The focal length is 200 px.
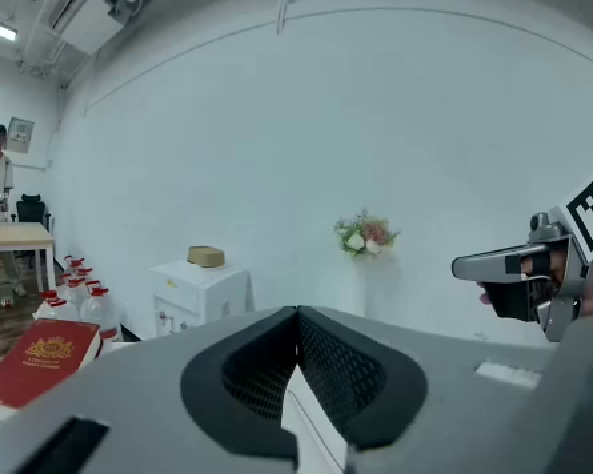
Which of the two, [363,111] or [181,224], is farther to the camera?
[181,224]

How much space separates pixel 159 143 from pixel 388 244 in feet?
4.674

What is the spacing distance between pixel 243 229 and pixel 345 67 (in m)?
0.897

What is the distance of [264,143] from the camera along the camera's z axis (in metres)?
0.852

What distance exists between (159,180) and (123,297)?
999 millimetres

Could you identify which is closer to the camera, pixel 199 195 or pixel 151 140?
pixel 199 195

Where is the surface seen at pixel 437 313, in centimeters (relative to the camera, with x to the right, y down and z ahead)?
(55.0, 31.9, 69.5)

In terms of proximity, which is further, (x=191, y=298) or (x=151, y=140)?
(x=151, y=140)

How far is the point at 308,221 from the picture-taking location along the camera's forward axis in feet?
2.681

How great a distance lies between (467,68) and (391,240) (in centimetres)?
87.7

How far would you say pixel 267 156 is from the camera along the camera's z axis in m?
0.852

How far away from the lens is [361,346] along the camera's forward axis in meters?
0.070

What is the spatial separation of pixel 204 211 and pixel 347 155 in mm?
742

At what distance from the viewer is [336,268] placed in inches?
31.45

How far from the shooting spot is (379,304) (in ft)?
2.491

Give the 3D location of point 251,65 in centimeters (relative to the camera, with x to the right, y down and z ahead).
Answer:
(-25.3, -92.2, 84.4)

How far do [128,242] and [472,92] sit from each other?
217.4 cm

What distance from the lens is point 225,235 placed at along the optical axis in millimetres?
943

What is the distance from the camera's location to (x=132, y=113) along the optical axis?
1.189 m

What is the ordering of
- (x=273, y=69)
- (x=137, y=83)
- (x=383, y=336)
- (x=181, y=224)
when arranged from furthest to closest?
(x=137, y=83) > (x=181, y=224) > (x=273, y=69) > (x=383, y=336)

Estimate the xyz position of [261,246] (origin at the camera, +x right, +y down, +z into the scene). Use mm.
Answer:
(-152, 46, 888)

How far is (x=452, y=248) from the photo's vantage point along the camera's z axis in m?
0.660

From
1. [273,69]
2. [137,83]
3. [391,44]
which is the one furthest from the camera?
[137,83]
